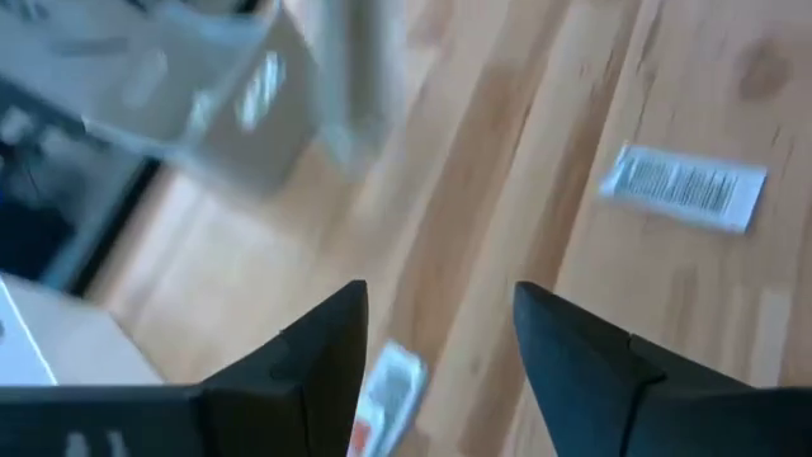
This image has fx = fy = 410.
how much do we translate the arm in the plane normal to the approach direction to target the red-marked white packet near (386,389)
Give it in cm. left: 2.3 cm, down: 10.0 cm
Give the lateral move that would center the gripper on the barcode packet near (687,188). Give it in cm. right: 12.3 cm
Determine the vertical component, in the gripper camera image, of the barcode packet near (687,188)'s offset from the gripper's pointing line. Give it in cm. up: 0.8 cm
